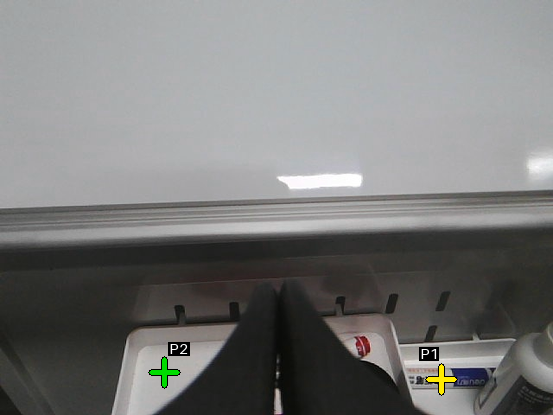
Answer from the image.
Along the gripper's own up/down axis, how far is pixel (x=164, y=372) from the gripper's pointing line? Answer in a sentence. Shift 156 millimetres down to line up.
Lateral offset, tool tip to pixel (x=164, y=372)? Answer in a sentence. That's 82 millimetres left.
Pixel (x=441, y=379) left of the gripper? No.
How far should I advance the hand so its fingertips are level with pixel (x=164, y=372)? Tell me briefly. 149 millimetres from the fingertips.
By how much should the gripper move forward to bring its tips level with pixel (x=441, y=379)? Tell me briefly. Around 170 millimetres to go.
